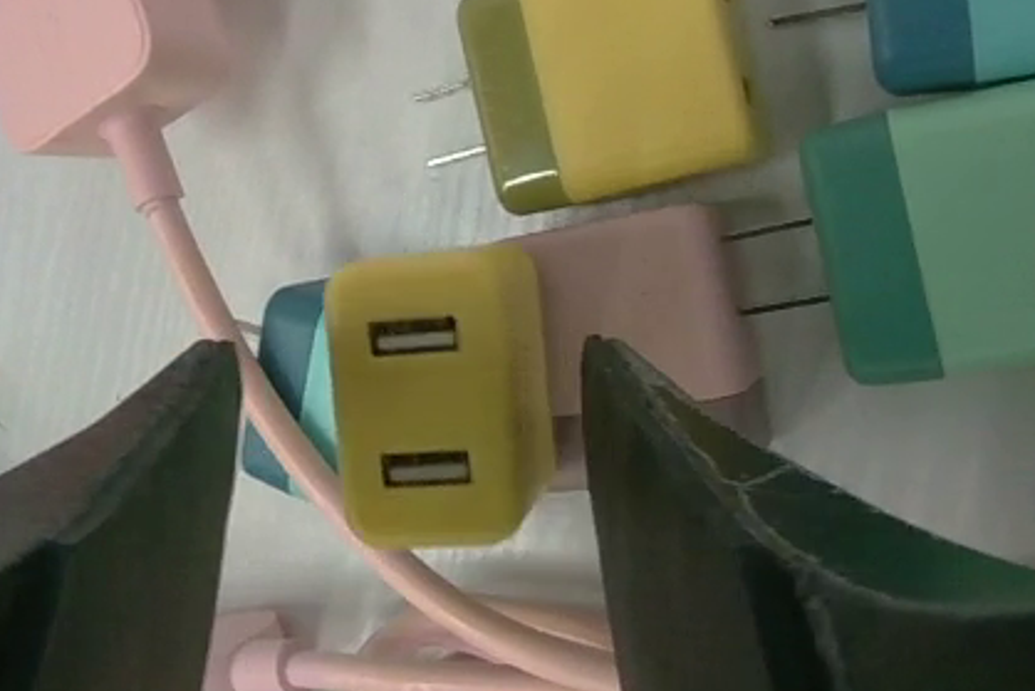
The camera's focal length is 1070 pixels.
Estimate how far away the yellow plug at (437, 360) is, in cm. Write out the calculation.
Physical size: about 4.0 cm
Endpoints: (427, 254), (456, 542)
Size in the image = sqrt((456 - 427)^2 + (542 - 254)^2) = 289 px
Distance = focal length * physical size / size in the image = 1070 * 4.0 / 289 = 14.8 cm
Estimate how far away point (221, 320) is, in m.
0.208
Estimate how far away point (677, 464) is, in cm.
9.6
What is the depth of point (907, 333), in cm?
15.8
